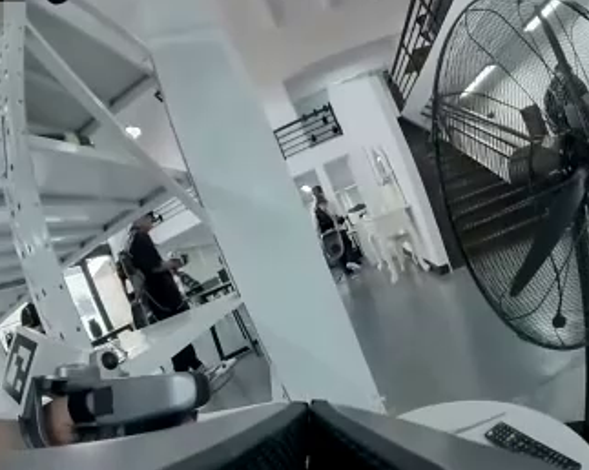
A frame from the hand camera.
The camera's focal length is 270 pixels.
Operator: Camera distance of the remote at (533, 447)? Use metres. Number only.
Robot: 0.264
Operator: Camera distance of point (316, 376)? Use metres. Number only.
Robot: 0.707
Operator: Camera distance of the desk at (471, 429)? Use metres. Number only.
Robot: 0.371
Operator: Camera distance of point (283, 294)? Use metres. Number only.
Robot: 0.715
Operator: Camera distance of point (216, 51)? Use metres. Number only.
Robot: 0.718
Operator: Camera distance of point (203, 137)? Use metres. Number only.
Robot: 0.720
